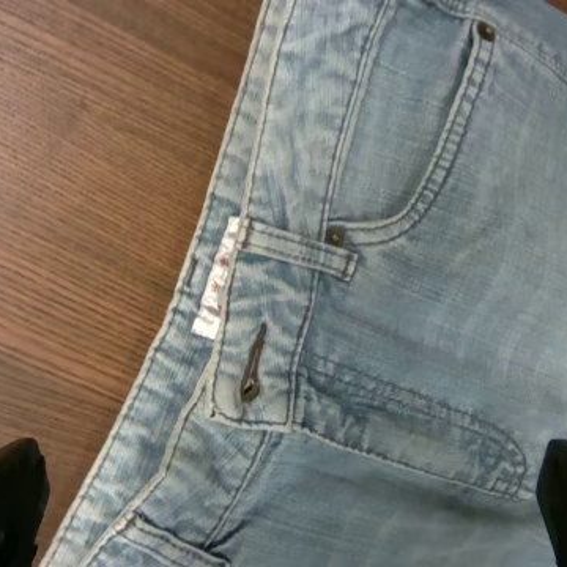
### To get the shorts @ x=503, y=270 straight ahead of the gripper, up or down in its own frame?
down

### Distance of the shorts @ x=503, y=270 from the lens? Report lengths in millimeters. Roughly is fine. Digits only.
256

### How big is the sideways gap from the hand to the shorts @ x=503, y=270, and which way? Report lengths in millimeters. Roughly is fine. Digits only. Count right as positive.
104

